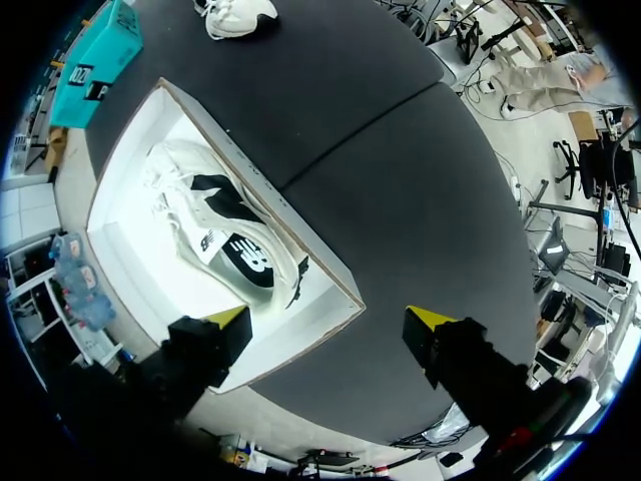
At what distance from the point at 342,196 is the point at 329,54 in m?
0.235

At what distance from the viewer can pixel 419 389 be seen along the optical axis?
0.382 m

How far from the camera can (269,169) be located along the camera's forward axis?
0.276 metres

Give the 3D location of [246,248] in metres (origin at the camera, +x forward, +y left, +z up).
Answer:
(0.252, 0.098, -0.015)

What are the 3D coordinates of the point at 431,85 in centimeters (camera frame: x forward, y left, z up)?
(25.3, -17.7, 25.1)

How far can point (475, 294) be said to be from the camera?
0.331 metres

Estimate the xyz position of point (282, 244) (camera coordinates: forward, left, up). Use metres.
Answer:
(0.228, 0.046, -0.009)

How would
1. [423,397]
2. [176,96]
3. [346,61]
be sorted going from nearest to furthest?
1. [176,96]
2. [346,61]
3. [423,397]

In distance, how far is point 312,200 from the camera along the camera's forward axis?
0.286 metres

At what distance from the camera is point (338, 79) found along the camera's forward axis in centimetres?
25.1

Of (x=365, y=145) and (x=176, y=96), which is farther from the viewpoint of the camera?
(x=365, y=145)

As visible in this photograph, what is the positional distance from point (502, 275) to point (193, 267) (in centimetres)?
54.1

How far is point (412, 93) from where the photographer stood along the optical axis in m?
0.257

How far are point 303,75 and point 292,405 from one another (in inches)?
25.95

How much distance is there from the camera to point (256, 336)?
32.4 cm

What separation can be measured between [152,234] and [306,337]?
31.2cm

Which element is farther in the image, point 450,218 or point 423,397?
point 423,397

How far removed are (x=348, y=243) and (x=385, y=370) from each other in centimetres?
28.8

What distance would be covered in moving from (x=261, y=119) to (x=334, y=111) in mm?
103

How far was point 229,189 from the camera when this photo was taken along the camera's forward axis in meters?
0.228

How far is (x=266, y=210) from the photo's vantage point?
186 mm

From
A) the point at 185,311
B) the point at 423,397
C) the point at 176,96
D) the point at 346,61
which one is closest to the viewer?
the point at 176,96
